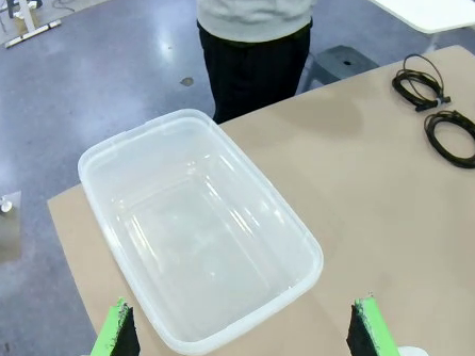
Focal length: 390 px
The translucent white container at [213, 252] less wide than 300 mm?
yes
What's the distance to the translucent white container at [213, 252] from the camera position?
Estimated at 565 mm.
